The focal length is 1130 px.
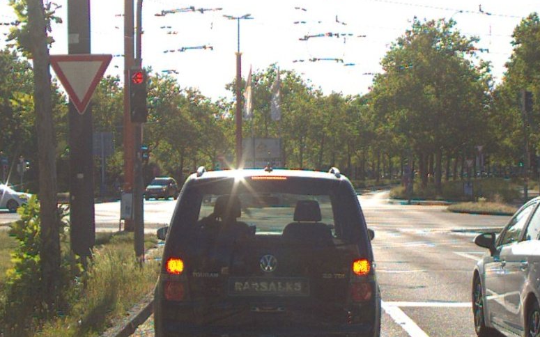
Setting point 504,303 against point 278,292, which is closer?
point 278,292

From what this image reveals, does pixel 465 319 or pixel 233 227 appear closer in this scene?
pixel 233 227

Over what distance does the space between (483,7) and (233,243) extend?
26.4 metres

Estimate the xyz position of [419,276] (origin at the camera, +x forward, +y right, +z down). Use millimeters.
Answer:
(19327, 2574, 1775)

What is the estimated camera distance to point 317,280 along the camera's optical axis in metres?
7.98

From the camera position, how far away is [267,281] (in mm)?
8031

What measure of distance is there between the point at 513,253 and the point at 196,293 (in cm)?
358

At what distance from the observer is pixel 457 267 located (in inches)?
867

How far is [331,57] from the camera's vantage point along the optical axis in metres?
36.6

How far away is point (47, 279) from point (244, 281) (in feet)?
15.9

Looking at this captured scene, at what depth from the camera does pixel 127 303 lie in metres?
12.8

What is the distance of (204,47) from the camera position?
108 feet

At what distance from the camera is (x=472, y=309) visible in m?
14.1

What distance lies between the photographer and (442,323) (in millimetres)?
12591

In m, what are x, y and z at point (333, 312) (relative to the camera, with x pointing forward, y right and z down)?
(7.95, 0.45, 0.97)

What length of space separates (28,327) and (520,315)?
4277 millimetres

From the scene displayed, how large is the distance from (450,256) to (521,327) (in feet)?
51.5

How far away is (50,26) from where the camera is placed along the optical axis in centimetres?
1267

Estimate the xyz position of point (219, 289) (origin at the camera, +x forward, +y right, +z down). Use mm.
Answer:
(8001, -358, 822)

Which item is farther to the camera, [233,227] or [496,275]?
[496,275]

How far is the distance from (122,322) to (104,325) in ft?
0.92

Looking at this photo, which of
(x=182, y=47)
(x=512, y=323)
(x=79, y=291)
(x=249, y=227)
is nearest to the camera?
(x=249, y=227)

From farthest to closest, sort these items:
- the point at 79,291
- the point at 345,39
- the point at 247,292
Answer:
1. the point at 345,39
2. the point at 79,291
3. the point at 247,292
